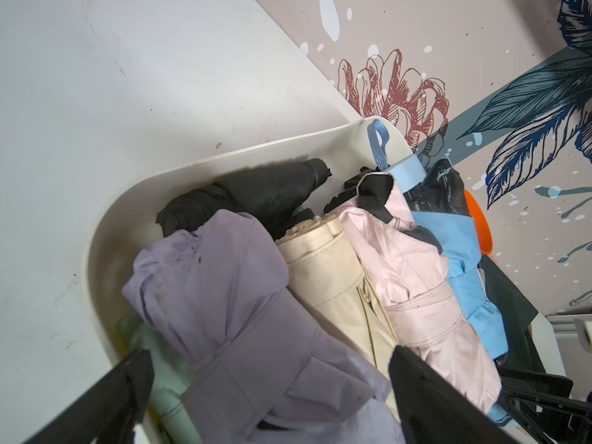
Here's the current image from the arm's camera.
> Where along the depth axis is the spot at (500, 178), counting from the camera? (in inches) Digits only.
21.7
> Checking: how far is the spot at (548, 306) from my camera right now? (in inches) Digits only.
30.2
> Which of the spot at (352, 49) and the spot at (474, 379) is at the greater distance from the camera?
spot at (352, 49)
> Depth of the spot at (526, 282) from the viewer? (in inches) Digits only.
28.6
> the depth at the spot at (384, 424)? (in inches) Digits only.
4.7
